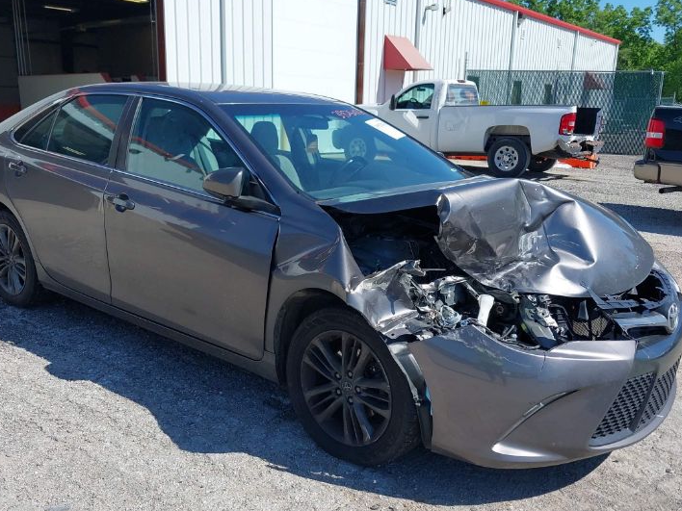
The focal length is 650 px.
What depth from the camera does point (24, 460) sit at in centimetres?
313

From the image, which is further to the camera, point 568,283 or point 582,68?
point 582,68

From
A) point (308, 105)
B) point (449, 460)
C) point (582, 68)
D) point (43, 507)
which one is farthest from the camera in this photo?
point (582, 68)

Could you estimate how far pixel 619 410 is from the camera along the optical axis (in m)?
2.93

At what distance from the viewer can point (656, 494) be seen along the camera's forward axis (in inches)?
122

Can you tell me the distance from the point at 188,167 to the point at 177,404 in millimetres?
1383

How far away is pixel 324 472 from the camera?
10.3 ft

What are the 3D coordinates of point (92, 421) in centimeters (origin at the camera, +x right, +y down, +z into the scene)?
(-136, 91, 350)

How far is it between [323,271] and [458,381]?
80 centimetres

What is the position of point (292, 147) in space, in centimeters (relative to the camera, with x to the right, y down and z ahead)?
(-29, -64, 385)

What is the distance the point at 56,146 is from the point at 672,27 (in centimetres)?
8575

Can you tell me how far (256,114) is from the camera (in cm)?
391

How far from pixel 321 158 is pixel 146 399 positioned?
1767 millimetres

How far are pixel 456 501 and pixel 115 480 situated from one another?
5.19 feet

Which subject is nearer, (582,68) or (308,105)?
(308,105)

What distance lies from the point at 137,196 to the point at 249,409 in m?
1.44

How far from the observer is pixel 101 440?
3323 millimetres

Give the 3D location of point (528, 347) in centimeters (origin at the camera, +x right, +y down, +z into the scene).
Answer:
(78, 39, 273)

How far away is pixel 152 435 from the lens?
11.1 ft

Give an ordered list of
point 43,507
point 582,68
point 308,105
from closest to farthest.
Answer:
1. point 43,507
2. point 308,105
3. point 582,68

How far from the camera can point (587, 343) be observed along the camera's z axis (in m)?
2.80

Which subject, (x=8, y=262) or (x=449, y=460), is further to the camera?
(x=8, y=262)

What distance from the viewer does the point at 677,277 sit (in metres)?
6.78
